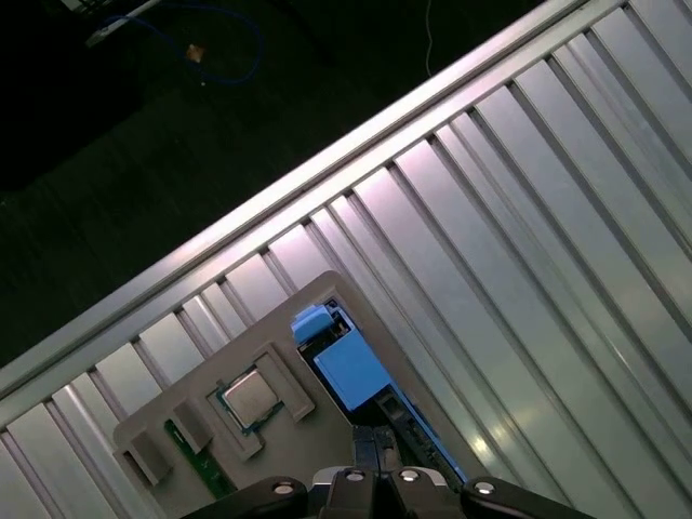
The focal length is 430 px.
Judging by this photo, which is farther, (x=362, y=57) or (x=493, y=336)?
(x=362, y=57)

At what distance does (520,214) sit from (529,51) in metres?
0.135

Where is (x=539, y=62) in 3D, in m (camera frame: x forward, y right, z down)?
(0.344, 0.157, -0.164)

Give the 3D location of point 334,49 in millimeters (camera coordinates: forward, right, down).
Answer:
(1164, -31, -589)

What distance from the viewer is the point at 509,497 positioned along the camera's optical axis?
0.103 meters

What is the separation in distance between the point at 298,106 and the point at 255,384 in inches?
38.70

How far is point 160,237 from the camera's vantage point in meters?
1.111

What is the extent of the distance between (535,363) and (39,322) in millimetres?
1214

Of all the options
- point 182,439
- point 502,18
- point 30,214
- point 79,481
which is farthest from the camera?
point 502,18

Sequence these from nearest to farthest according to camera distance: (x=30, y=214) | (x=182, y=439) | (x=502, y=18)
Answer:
(x=182, y=439) → (x=30, y=214) → (x=502, y=18)

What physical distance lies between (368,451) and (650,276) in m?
0.311

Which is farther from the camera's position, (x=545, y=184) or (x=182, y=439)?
(x=545, y=184)

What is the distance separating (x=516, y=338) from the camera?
1.090 feet

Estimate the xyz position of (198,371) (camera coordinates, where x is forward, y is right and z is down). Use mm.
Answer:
(316, -109, 79)

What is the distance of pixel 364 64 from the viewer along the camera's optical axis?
1161mm

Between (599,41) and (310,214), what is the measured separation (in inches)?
10.79

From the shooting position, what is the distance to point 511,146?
1.113ft

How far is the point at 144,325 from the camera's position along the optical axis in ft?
1.061

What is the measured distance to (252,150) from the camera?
3.719 feet

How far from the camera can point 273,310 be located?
32.1cm

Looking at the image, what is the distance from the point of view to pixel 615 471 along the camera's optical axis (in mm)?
328

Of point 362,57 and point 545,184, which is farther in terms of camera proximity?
point 362,57

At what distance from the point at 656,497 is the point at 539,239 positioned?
21.9cm
